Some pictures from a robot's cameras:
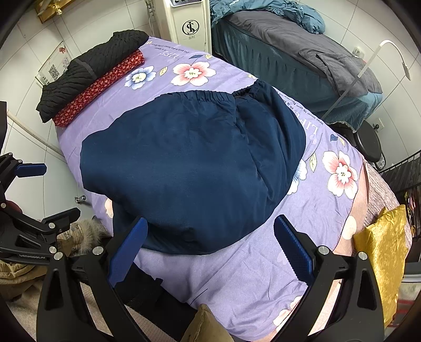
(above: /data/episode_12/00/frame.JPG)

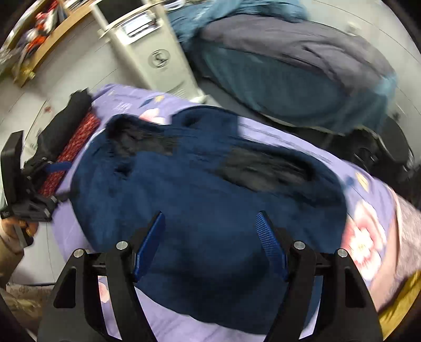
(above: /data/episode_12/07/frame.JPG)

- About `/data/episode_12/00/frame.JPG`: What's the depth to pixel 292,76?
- roughly 79.3 centimeters
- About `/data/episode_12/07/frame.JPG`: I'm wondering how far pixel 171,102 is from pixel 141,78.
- roughly 74.1 centimeters
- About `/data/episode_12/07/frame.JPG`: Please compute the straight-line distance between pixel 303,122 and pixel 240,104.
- roughly 71.4 centimeters
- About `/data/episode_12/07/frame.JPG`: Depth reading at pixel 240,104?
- roughly 130.1 centimeters
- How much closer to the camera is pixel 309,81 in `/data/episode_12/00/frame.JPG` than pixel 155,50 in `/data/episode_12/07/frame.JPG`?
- 19.0 centimeters
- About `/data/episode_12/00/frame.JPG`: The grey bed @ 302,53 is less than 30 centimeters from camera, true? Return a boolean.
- false
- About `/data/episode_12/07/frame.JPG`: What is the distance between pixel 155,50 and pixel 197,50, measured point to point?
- roughly 37.2 centimeters
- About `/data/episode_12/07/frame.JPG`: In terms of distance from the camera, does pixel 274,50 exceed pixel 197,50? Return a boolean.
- false
